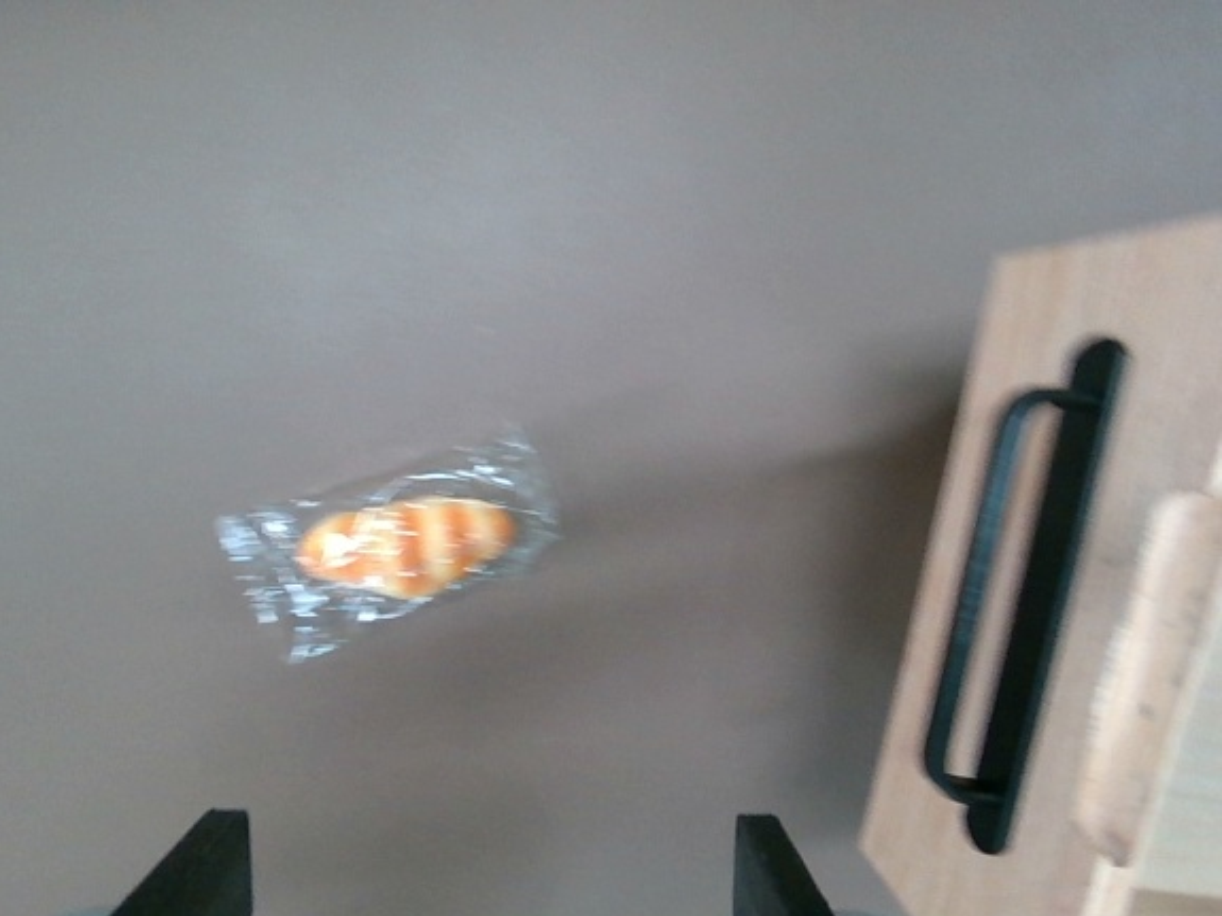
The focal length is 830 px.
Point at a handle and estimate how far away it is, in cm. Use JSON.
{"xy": [989, 791], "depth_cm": 31.9}
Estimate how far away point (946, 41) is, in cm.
50.2
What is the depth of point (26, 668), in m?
0.523
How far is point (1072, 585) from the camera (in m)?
0.301
